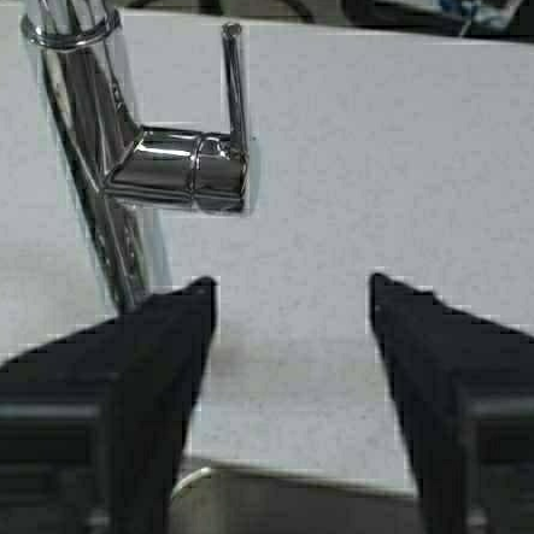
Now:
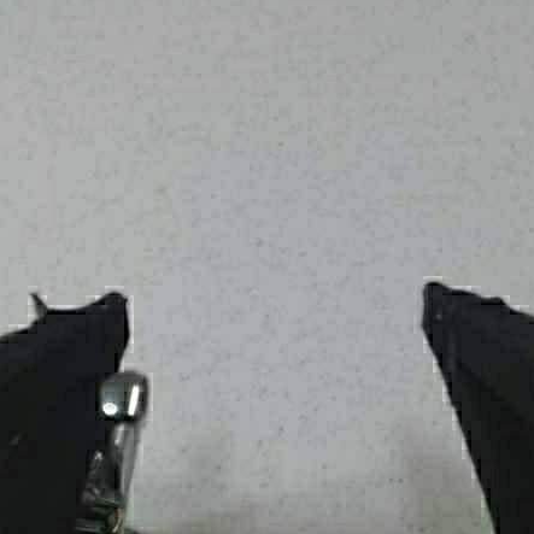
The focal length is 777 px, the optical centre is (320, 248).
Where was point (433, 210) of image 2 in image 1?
[480, 194]
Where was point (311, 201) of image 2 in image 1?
[396, 173]
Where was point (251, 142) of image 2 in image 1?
[359, 129]
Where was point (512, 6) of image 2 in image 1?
out of view
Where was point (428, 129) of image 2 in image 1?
[486, 147]
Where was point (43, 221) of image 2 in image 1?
hidden
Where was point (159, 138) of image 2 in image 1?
[294, 113]
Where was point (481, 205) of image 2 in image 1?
[514, 198]
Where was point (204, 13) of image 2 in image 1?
[340, 45]
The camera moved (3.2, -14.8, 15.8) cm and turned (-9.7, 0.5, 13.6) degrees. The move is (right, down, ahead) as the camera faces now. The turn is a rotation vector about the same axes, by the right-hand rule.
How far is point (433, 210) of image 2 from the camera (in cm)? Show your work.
Same point in image 1: (480, 194)
Lens distortion: small
With the camera's turn undone = (480, 194) rotated by (9.7, -0.5, -13.6) degrees = (444, 23)
Parallax in y = 23 − 210 = -187 px
Pixels from centre = 23 − 248 = -225 px
Depth = (focal length × move down − pixels from centre × move ahead) ÷ parallax = (777 × (-14.8) − (-225) × 15.8) ÷ (-187) = (-11499.6 − (-3555)) ÷ (-187) = -7944.6 ÷ (-187) = 42.5 cm
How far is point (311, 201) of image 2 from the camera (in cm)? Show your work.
Same point in image 1: (396, 173)
Lens distortion: small
With the camera's turn undone = (396, 173) rotated by (9.7, -0.5, -13.6) degrees = (355, 22)
Parallax in y = 22 − 201 = -179 px
Pixels from centre = 22 − 248 = -226 px
Depth = (focal length × move down − pixels from centre × move ahead) ÷ parallax = (777 × (-14.8) − (-226) × 15.8) ÷ (-179) = (-11499.6 − (-3570.8)) ÷ (-179) = -7928.8 ÷ (-179) = 44.3 cm
